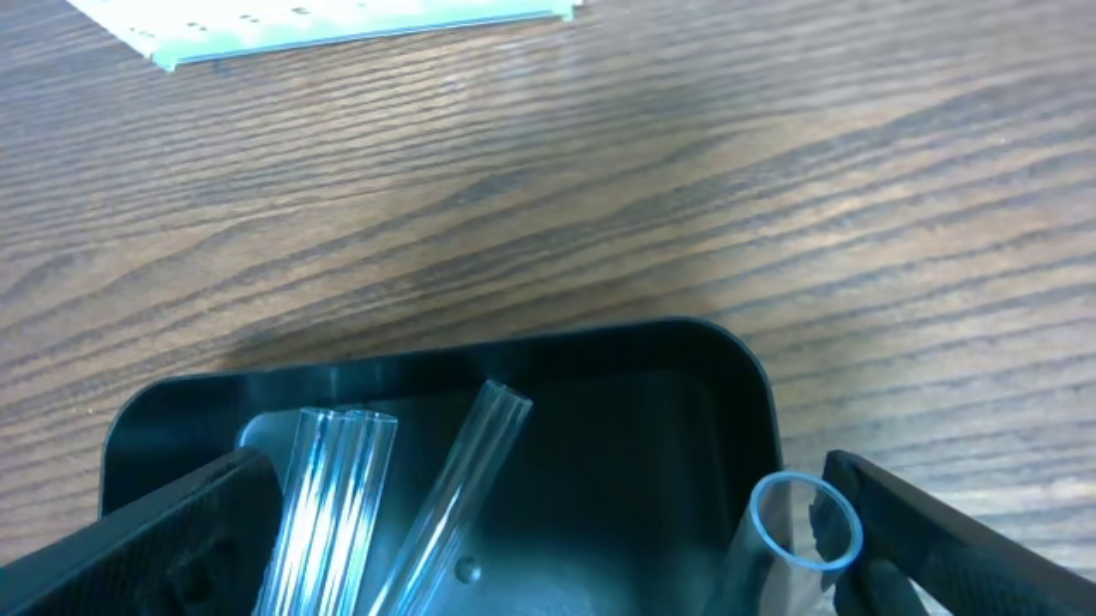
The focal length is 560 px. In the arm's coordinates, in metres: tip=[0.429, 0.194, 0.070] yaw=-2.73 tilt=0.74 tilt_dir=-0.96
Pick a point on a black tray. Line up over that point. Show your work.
Black tray: pixel (565, 385)
Spot straight below the gripper: (592, 469)
Offset right in the image ≈ -0.009 m
Offset up in the image ≈ 0.026 m
Image right, in the arm's axes = (cos(yaw), sin(yaw)) = (cos(-2.73), sin(-2.73)) = (-0.916, -0.400)
Image up, in the arm's axes = (-sin(yaw), cos(yaw)) = (0.400, -0.916)
Move = offset right * image right + offset up * image up = -0.009 * (-0.916, -0.400) + 0.026 * (0.400, -0.916) = (0.019, -0.020) m
New position = tip + move = (0.429, 0.194) + (0.019, -0.020) = (0.448, 0.174) m
Length of the move = sqrt(0.019^2 + (-0.020)^2) = 0.028 m
Lined up before moving (within 0.02 m)? 0.028 >= 0.02, so no
